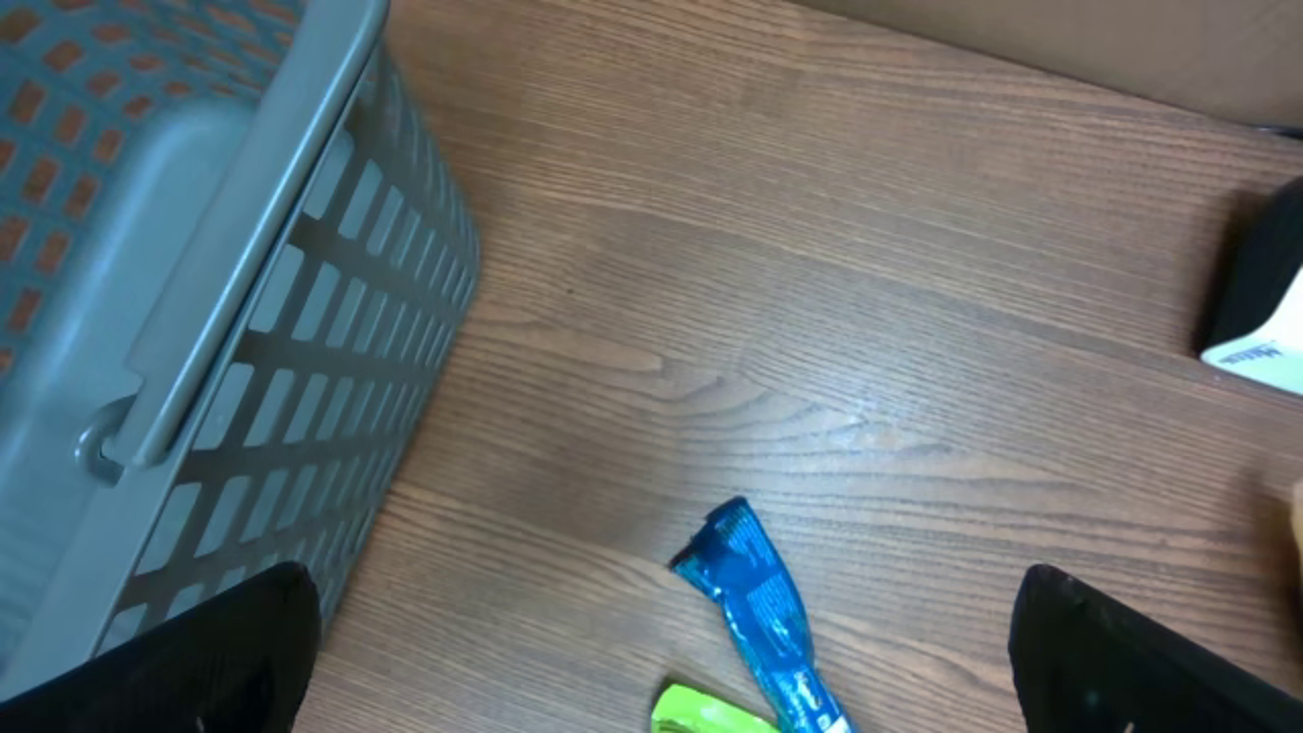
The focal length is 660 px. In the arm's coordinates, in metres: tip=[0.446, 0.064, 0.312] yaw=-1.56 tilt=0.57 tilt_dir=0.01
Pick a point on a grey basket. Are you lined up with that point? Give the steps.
Grey basket: at (241, 243)
Spot straight below the gripper: (649, 484)
Offset right in the picture ≈ -0.090 m
Offset up in the picture ≈ 0.065 m
Picture right, in the arm's axes = (cos(yaw), sin(yaw)) = (cos(-1.56), sin(-1.56)) = (0.011, -1.000)
Picture up, in the arm's axes = (-sin(yaw), cos(yaw)) = (1.000, 0.011)
Move = offset right · picture right + offset up · picture up = -0.090 · (0.011, -1.000) + 0.065 · (1.000, 0.011) = (0.064, 0.091) m
Target = tip + move = (0.446, 0.064) + (0.064, 0.091) = (0.510, 0.155) m
Length of the move = √(0.064² + 0.091²) = 0.111 m
Lined up (within 0.02 m)? 0.111 ≥ 0.02, so no
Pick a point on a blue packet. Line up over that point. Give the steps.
Blue packet: at (729, 562)
Spot straight below the gripper: (649, 484)
Offset right in the picture ≈ 0.047 m
Offset up in the picture ≈ -0.044 m
Picture right, in the arm's axes = (cos(yaw), sin(yaw)) = (cos(-1.56), sin(-1.56)) = (0.011, -1.000)
Picture up, in the arm's axes = (-sin(yaw), cos(yaw)) = (1.000, 0.011)
Move = offset right · picture right + offset up · picture up = 0.047 · (0.011, -1.000) + (-0.044) · (1.000, 0.011) = (-0.043, -0.047) m
Target = tip + move = (0.446, 0.064) + (-0.043, -0.047) = (0.403, 0.017) m
Length of the move = √((-0.043)² + (-0.047)²) = 0.064 m
Lined up already (within 0.02 m)? 0.064 ≥ 0.02, so no
